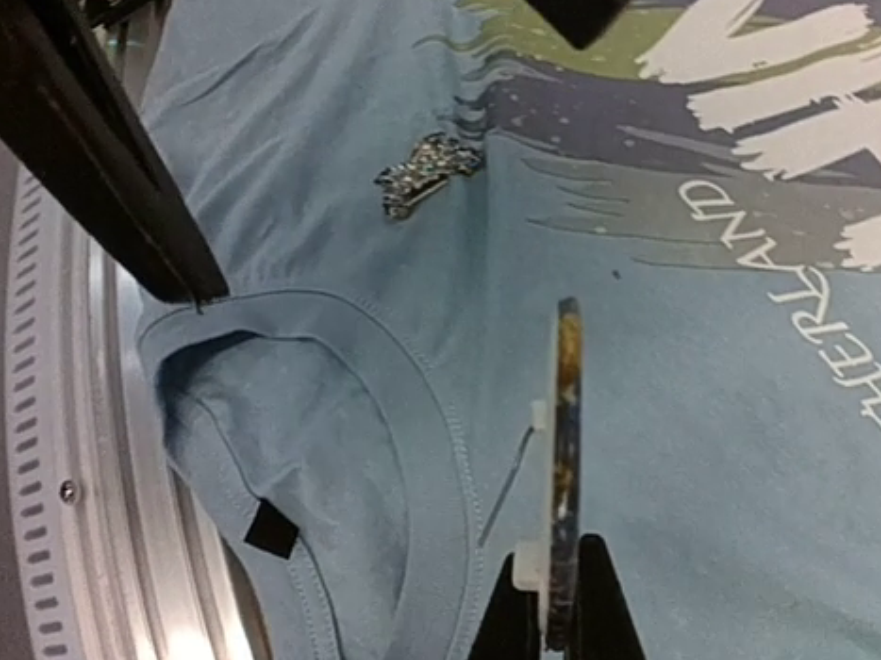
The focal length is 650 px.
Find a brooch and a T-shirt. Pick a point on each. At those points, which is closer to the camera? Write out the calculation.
Brooch: at (440, 159), depth ≈ 24.7 cm
T-shirt: at (834, 187), depth ≈ 21.7 cm
Compare the depths: 21.7 < 24.7
Closer to the camera: T-shirt
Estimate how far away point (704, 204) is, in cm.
22.2
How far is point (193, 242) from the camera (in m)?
0.074
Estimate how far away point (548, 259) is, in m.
0.222
